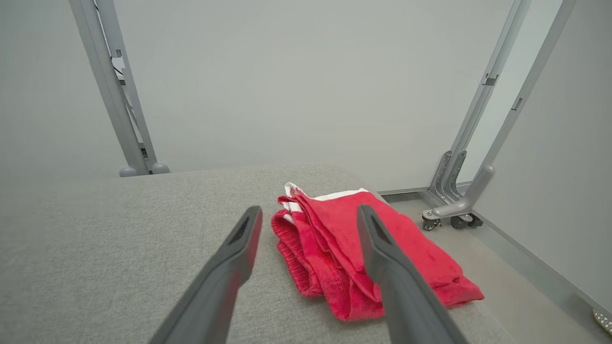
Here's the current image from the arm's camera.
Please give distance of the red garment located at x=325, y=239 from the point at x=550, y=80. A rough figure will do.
Just about 748 mm.
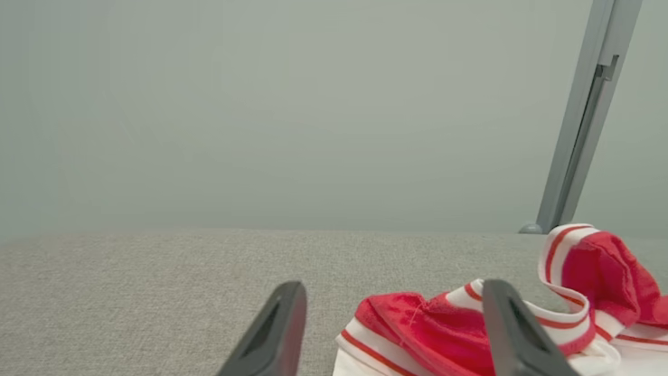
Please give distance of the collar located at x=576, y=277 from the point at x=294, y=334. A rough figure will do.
Just about 188 mm.
